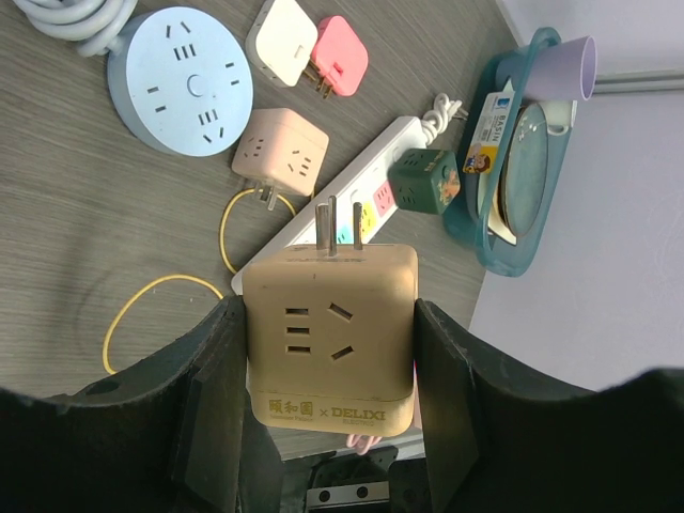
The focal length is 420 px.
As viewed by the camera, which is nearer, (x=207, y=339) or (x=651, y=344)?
(x=207, y=339)

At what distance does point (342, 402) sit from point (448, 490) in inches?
1.80

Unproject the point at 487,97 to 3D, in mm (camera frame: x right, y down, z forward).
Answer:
(216, -240, 621)

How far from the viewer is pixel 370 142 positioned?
49.4 cm

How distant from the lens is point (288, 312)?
132 millimetres

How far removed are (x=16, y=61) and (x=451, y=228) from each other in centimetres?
55.4

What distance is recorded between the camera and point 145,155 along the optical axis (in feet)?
1.025

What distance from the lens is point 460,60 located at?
0.599 metres

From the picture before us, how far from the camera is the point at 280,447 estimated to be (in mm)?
488

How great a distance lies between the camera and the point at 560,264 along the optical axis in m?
0.781

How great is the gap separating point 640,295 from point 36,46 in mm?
835

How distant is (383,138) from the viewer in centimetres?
48.3

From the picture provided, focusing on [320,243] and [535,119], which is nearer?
[320,243]

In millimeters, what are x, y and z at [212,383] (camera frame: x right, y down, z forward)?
(-29, 27, 92)

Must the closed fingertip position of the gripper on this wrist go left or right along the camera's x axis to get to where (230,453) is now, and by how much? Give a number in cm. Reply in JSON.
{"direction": "left", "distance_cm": 2.6}

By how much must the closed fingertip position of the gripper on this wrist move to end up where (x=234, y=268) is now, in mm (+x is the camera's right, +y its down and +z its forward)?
(-98, -9, 242)

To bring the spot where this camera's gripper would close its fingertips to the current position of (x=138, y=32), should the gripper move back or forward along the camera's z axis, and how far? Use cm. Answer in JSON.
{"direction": "forward", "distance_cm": 11.3}

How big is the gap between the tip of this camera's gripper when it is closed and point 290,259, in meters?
0.025

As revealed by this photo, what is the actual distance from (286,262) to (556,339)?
754 millimetres

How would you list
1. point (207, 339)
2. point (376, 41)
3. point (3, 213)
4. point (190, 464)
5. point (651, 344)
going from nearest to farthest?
point (190, 464) < point (207, 339) < point (3, 213) < point (376, 41) < point (651, 344)

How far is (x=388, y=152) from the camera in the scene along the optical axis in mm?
471

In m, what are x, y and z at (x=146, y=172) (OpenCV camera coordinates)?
(-0.148, -0.065, 0.315)

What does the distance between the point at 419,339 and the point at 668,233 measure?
76.6 cm

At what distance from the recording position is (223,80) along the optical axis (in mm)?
315

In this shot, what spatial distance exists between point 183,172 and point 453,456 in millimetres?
310

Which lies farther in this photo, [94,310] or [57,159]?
[94,310]

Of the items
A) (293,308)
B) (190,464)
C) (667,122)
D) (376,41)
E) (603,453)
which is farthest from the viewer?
(667,122)
